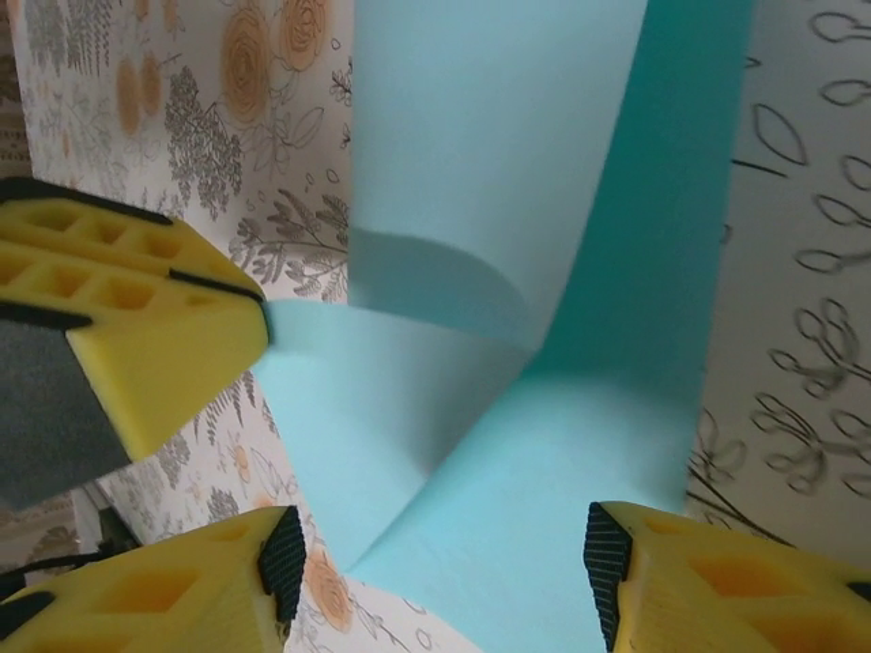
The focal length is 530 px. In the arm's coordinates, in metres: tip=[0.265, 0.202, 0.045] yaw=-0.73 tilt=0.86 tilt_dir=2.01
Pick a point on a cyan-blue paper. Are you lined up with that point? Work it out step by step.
Cyan-blue paper: pixel (457, 421)
Spot straight below the gripper: (558, 471)
Gap right in the image ~ -0.025 m
Gap up in the image ~ 0.007 m
Image right, in the arm's axes = (cos(yaw), sin(yaw)) = (cos(-0.73), sin(-0.73)) = (0.745, -0.667)
Image up, in the arm's axes = (-sin(yaw), cos(yaw)) = (0.667, 0.745)
Move = gap right * image right + gap up * image up = -0.025 * (0.745, -0.667) + 0.007 * (0.667, 0.745) = (-0.014, 0.022) m
New position = tip + move = (0.265, 0.202) + (-0.014, 0.022) = (0.251, 0.224) m
Distance to move = sqrt((-0.014)**2 + 0.022**2) = 0.026 m
Lined up (within 0.02 m)? 0.026 >= 0.02, so no
